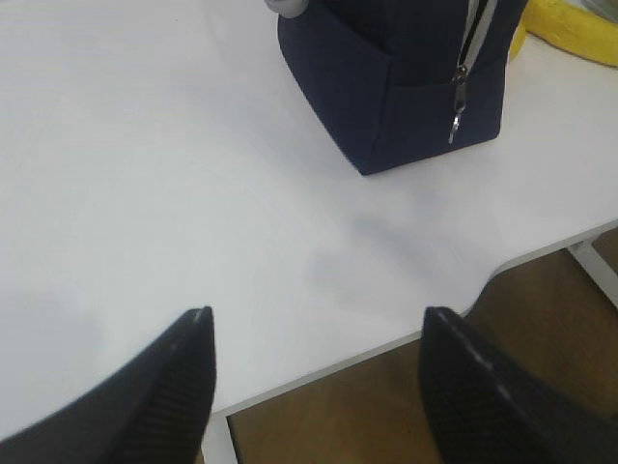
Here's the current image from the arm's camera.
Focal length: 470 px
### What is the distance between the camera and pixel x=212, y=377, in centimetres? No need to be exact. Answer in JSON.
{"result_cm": 12}

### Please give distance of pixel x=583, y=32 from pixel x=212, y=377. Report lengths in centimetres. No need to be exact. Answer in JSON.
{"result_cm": 54}

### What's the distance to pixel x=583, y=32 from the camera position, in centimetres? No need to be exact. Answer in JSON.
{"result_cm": 50}

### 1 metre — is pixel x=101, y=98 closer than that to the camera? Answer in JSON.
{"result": true}

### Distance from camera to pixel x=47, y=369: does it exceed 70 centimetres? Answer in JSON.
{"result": false}

